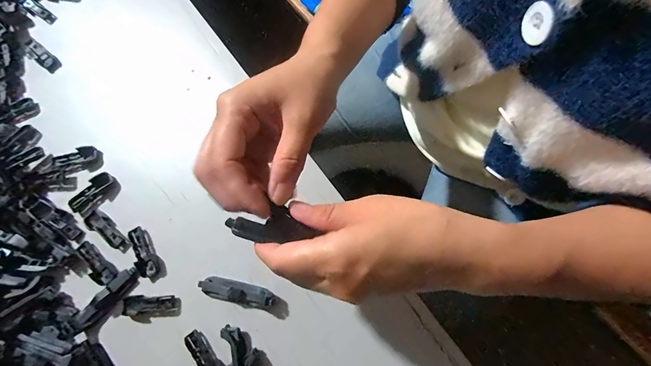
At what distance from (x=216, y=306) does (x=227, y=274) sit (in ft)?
0.100

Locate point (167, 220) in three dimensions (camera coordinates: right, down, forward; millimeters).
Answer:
(-163, 39, 334)

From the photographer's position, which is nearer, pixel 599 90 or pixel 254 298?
pixel 599 90

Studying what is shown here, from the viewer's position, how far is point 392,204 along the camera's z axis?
19.6cm

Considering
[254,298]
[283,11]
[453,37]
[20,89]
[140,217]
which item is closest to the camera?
[453,37]

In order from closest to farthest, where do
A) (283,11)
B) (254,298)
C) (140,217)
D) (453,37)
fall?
(453,37), (254,298), (140,217), (283,11)

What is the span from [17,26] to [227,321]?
45.3 centimetres

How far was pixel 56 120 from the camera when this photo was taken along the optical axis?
37.4 cm

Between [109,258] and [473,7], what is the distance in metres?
0.382

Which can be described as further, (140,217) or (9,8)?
(9,8)

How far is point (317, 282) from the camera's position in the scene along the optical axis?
0.190 m

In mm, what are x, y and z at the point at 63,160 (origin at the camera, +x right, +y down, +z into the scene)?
(-286, -25, 354)

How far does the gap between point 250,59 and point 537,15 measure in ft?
2.510

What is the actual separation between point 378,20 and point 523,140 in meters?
0.157

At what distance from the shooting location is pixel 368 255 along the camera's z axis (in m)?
0.177

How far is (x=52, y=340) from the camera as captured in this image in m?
0.300

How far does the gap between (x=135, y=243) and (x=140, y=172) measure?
76mm

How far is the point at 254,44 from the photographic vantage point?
2.727ft

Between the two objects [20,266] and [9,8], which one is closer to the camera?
[20,266]

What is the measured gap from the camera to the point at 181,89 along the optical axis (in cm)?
36.7

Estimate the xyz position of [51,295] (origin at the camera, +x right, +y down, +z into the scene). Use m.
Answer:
(-0.268, 0.110, 0.318)

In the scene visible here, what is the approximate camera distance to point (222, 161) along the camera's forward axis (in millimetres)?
188

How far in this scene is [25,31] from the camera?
407 mm
